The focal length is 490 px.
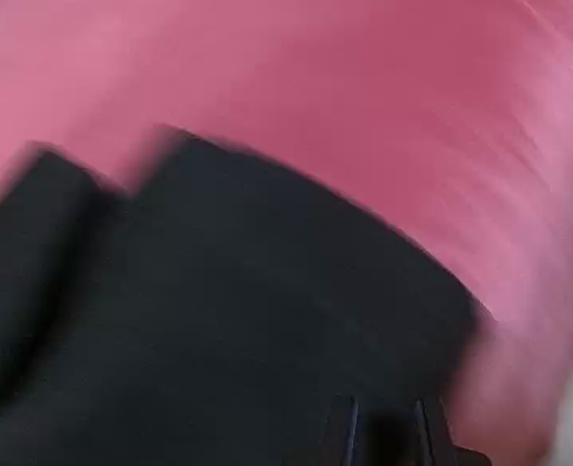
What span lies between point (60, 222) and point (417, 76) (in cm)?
19.7

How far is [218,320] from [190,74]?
20.3 cm

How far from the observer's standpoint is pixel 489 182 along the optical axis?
0.212 metres

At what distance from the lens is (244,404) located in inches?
6.31

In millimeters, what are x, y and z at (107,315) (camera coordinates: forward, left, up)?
(197, 76, -32)

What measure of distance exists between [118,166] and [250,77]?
0.314 feet

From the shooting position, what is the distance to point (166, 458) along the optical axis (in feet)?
0.521

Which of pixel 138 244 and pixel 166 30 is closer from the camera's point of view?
pixel 138 244

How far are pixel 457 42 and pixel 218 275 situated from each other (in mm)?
190

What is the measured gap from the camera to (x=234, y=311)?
177mm

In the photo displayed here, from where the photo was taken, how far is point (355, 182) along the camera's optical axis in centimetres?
22.5

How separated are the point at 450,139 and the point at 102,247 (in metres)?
0.171

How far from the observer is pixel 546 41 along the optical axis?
0.831 ft

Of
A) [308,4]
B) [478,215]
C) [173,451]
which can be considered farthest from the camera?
[308,4]

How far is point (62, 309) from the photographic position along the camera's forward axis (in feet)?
0.690

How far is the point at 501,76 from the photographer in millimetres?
242

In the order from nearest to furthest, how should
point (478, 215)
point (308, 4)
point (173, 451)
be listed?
point (173, 451) < point (478, 215) < point (308, 4)

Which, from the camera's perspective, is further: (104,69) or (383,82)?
(104,69)

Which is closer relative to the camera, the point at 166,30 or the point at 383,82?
the point at 383,82

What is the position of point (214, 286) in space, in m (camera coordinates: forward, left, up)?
(0.185, 0.027, -0.020)

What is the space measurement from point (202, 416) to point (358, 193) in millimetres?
118

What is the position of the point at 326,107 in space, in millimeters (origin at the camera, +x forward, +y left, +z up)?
(258, -19, 67)

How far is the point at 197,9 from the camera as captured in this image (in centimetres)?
37.7
